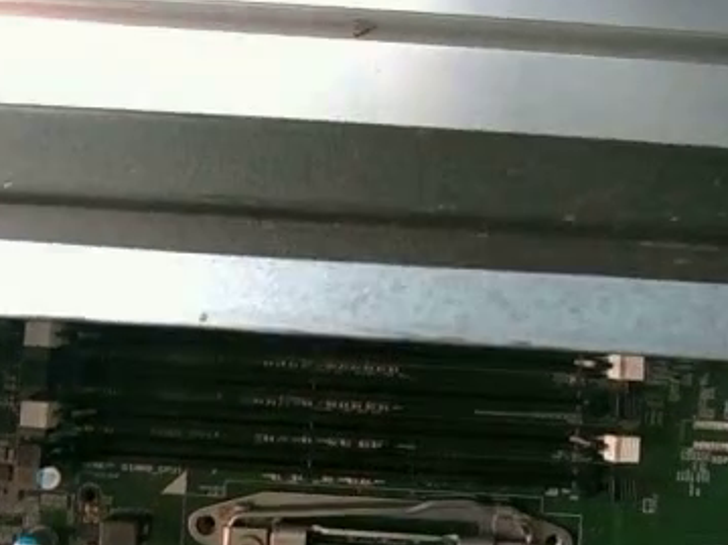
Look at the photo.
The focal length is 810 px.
Give me the range from the camera to pixel (359, 495).
A) 21 cm
B) 33 cm
=> A
Please give distance of pixel (262, 195) from pixel (645, 23).
A) 41 cm
B) 21 cm
=> B
Which sits in front relative to the camera, pixel (262, 195) or pixel (297, 37)?
A) pixel (262, 195)
B) pixel (297, 37)
=> A
Pixel (698, 473) and pixel (631, 240): which one is nearer to the camera?
A) pixel (698, 473)
B) pixel (631, 240)
=> B
How far would I have to move to get from pixel (473, 179) to pixel (698, 473) in a straight line?
A) 2 cm
B) 5 cm
C) 18 cm
D) 9 cm
=> C
What's the camera's distance to pixel (645, 23)?
A) 25 cm
B) 44 cm
=> A
Tell me how far into the scene pixel (473, 179) sits, measured from the camera.
A) 31 cm
B) 7 cm
C) 15 cm
=> B
